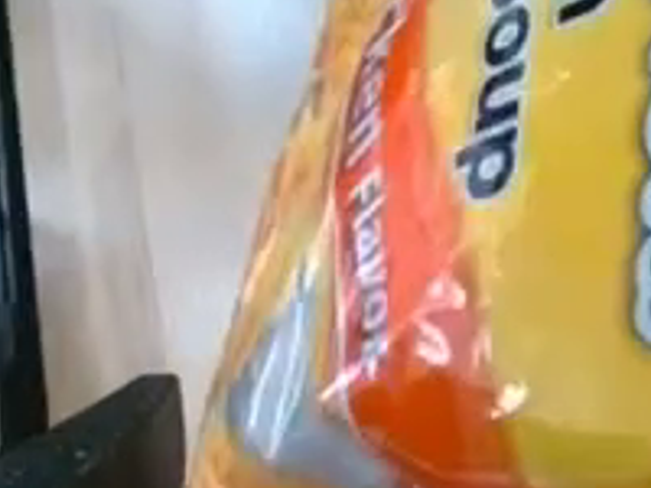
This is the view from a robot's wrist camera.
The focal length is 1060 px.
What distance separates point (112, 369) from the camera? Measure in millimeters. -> 318
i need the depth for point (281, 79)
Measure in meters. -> 0.248
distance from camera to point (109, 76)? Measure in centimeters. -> 33.9
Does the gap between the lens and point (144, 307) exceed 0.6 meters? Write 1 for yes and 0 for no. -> 0
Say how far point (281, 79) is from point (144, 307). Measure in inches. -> 3.4
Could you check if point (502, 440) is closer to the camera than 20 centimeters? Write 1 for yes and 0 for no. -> 1
